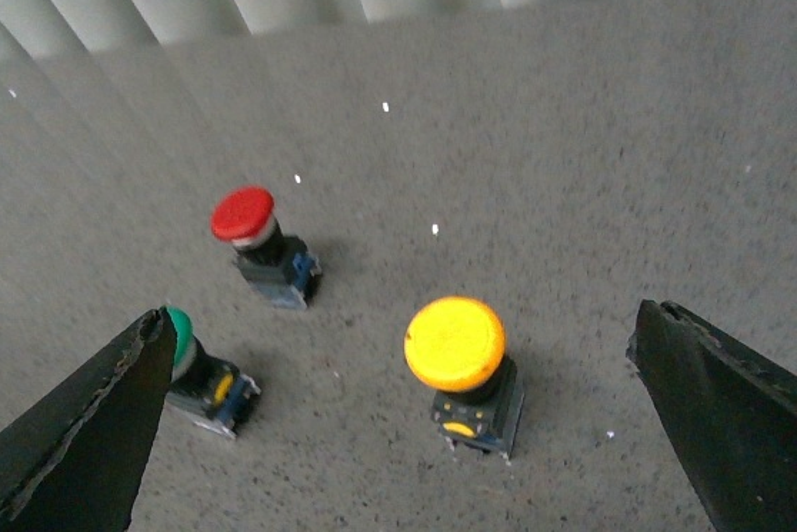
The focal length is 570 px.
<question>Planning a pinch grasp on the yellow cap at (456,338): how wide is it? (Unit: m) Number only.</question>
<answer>0.038</answer>
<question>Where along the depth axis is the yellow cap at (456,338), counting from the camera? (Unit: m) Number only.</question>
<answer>0.217</answer>
